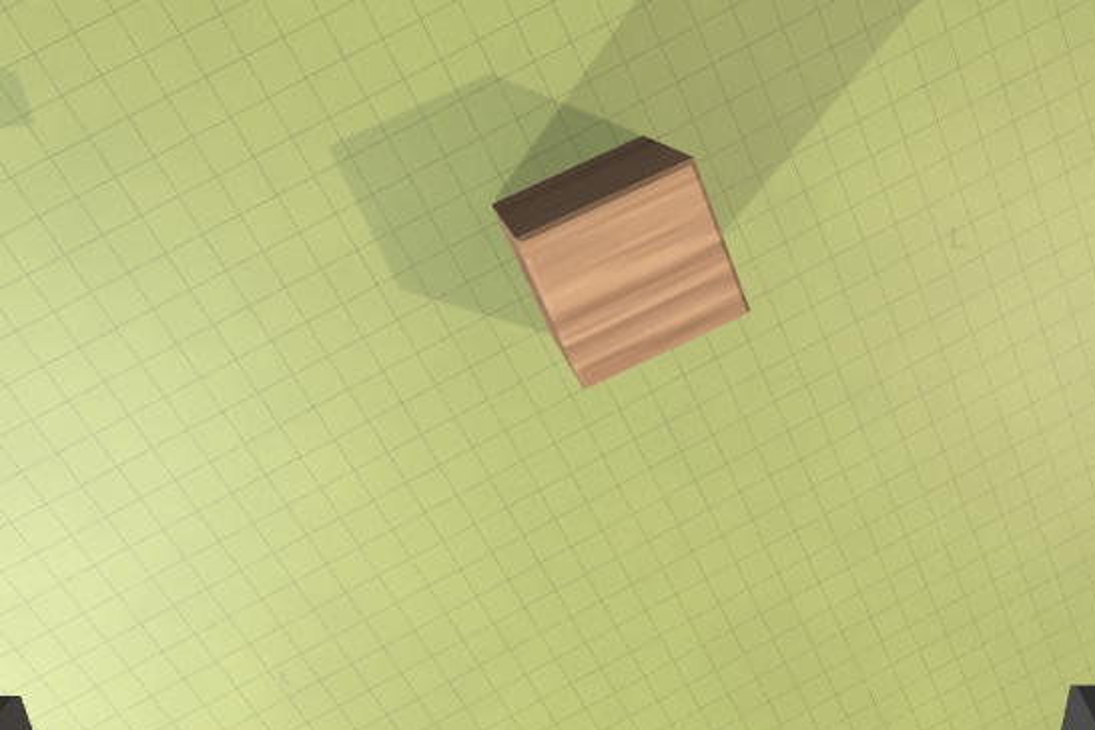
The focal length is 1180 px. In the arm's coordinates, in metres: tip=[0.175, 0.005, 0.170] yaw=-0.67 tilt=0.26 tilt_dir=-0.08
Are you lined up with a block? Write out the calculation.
Block: pixel (622, 257)
Where the gripper would land: (444, 336)
Error right in the image ≈ 0.031 m
Error up in the image ≈ 0.023 m
Image right, in the arm's axes = (cos(yaw), sin(yaw)) = (cos(-0.67), sin(-0.67)) = (0.784, -0.621)
Image up, in the arm's axes = (-sin(yaw), cos(yaw)) = (0.621, 0.784)
Move = error right × image right + error up × image up = 0.031 × (0.784, -0.621) + 0.023 × (0.621, 0.784) = (0.039, -0.001) m
Target = tip + move = (0.175, 0.005) + (0.039, -0.001) = (0.214, 0.004) m
Length of the move = √(0.039² + (-0.001)²) = 0.039 m
Lined up (within 0.02 m)? 0.039 ≥ 0.02, so no
